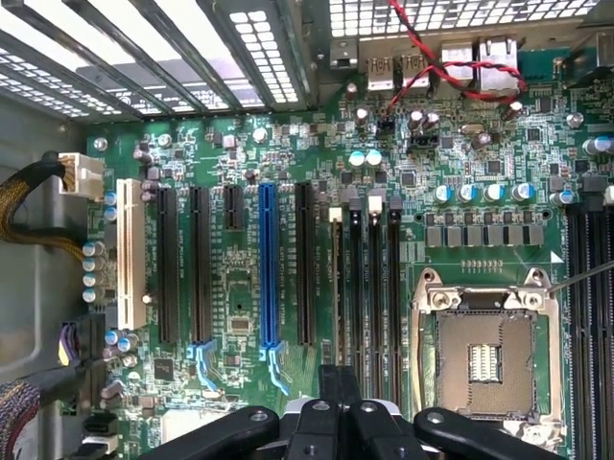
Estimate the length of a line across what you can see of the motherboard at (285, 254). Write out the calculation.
True span ≈ 26.9 cm
Endpoints: (92, 255), (567, 254)
Span in the image = sqrt((567 - 92)^2 + (255 - 254)^2) = 475 px
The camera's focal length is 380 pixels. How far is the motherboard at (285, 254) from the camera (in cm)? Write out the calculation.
Depth = focal length * true span / span in the image = 380 * 26.9 / 475 = 21.5 cm
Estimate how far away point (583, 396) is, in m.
0.195
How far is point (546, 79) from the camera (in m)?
0.200
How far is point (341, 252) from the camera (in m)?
0.211
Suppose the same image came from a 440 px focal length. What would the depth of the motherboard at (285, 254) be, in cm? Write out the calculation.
Depth = focal length * true span / span in the image = 440 * 26.9 / 475 = 24.9 cm
